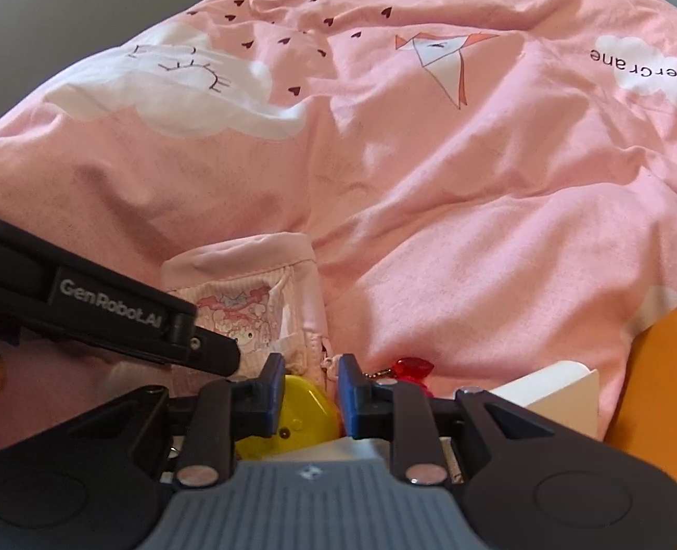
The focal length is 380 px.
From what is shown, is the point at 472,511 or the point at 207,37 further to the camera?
the point at 207,37

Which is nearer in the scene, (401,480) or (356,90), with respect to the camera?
(401,480)

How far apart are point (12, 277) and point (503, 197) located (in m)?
0.240

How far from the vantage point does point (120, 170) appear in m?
0.168

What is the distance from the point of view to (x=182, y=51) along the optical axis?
0.223m

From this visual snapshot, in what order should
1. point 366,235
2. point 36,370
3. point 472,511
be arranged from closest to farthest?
1. point 472,511
2. point 36,370
3. point 366,235

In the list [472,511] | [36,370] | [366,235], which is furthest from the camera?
[366,235]

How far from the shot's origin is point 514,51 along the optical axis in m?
0.262

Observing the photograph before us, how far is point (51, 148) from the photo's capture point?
14.4 centimetres

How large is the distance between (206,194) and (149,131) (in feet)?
0.159

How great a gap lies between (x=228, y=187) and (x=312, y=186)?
2.01 inches

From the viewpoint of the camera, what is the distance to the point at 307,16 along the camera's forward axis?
0.295 meters

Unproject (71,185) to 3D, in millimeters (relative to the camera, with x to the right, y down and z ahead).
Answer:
(-130, -45, 151)

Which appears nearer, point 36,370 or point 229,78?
point 36,370

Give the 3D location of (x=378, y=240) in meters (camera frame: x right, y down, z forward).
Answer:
(0.023, -0.019, 0.214)

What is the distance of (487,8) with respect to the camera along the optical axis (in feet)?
0.964

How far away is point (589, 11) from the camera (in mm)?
292

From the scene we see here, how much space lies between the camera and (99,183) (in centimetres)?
16.2

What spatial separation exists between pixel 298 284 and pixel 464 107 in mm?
171

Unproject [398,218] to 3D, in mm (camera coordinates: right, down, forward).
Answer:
(34, -32, 215)

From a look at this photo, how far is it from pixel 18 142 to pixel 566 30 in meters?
0.466

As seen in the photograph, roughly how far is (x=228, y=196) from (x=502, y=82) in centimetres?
21.8

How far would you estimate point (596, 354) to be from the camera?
0.174m
